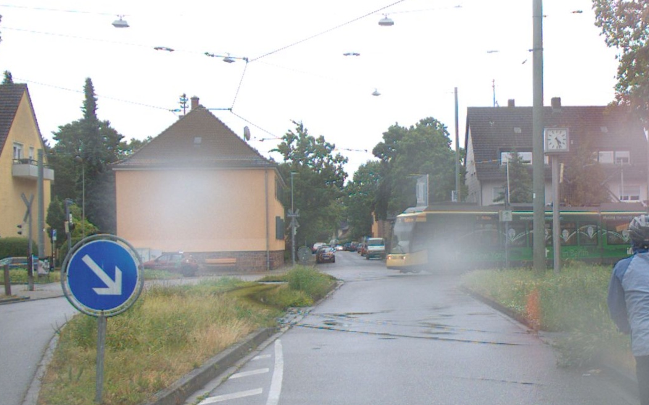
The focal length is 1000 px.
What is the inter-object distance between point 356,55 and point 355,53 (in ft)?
0.34

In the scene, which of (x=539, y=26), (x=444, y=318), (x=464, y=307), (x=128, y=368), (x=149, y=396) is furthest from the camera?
(x=539, y=26)

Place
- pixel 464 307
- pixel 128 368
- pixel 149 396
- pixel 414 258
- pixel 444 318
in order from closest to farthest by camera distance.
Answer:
pixel 149 396 → pixel 128 368 → pixel 444 318 → pixel 464 307 → pixel 414 258

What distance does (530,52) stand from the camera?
25844 millimetres

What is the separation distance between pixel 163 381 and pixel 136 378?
1.04 metres

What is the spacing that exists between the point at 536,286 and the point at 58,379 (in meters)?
14.2

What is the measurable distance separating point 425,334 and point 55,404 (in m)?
8.61

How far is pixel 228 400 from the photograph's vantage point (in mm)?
9336

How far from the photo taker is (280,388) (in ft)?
34.3

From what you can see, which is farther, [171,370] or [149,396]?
[171,370]

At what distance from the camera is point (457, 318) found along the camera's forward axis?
19.4 m

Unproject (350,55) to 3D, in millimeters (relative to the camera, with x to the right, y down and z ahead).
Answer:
(629, -3356, 24049)

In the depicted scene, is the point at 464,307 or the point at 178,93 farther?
the point at 464,307

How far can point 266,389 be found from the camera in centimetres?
1053

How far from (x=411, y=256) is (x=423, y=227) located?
4.95ft

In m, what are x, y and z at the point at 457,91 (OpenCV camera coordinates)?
(9.35, -7.48, 69.82)

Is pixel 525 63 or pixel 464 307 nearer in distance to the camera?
pixel 464 307

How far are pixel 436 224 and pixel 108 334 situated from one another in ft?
120

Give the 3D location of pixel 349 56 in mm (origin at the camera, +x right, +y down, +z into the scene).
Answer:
(622, -3358, 24239)

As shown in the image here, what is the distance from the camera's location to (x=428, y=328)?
17.4 m

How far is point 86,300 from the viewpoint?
8.83m

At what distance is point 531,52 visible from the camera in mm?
26180

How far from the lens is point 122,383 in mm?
10176
